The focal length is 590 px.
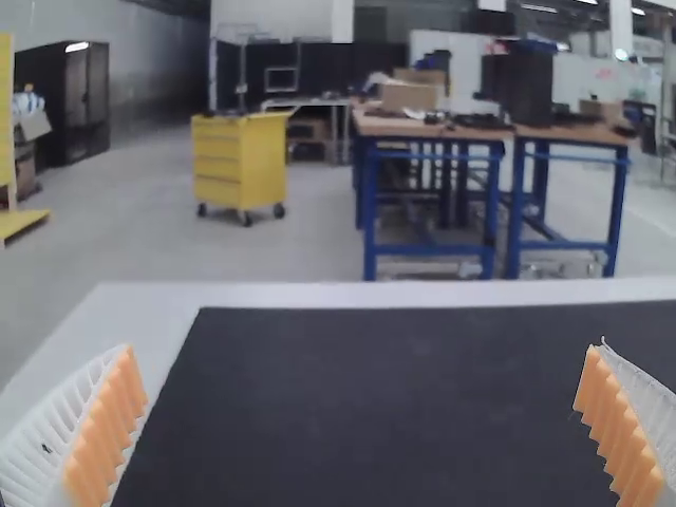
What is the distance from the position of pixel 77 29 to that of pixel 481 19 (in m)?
5.815

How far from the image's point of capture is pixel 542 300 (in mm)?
1069

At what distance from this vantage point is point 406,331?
3.053 feet

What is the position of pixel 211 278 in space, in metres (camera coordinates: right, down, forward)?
(-0.971, 0.090, 3.618)

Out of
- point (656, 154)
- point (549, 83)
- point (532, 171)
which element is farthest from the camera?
point (656, 154)

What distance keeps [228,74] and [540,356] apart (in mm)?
8079

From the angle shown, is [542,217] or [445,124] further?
[542,217]

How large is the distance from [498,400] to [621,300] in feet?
1.663

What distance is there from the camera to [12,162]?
4.784 m

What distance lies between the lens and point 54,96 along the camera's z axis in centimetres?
642.3

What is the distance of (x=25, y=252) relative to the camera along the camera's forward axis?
156.38 inches

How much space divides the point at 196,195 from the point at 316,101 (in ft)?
9.995

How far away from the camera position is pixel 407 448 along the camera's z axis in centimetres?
61.7

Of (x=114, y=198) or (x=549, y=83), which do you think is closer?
(x=549, y=83)

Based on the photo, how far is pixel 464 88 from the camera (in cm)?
582.0

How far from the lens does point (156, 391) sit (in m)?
0.709

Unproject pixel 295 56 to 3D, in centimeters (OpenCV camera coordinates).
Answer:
(-99.0, -297.6, 786.0)

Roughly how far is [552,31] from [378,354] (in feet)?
26.121

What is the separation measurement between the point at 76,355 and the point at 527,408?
656 millimetres

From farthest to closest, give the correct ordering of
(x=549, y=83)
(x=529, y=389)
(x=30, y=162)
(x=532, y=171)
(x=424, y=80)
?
(x=30, y=162), (x=532, y=171), (x=424, y=80), (x=549, y=83), (x=529, y=389)

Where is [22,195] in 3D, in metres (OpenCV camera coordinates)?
(-3.860, -0.771, 5.467)

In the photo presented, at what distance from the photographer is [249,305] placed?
3.334ft

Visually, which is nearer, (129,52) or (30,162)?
(30,162)
